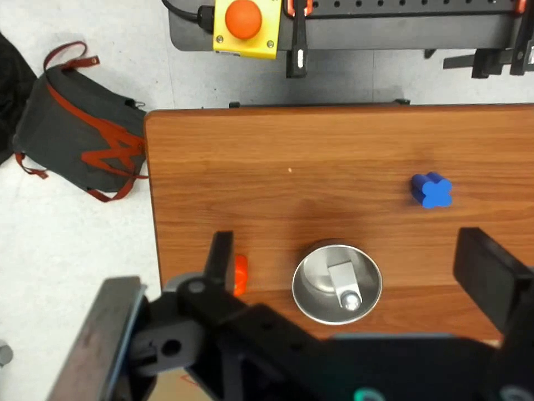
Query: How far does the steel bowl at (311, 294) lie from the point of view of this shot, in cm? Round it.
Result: Somewhere near 60 cm.
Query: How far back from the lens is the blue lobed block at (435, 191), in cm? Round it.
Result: About 51 cm from the camera.
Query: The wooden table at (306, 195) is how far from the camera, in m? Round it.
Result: 0.56 m.
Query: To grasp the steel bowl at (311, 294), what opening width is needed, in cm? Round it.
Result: Something like 12 cm.
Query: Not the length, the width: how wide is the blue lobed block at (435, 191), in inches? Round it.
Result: About 2 in.
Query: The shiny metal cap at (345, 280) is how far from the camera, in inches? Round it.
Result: The camera is 22 in from the shiny metal cap at (345, 280).
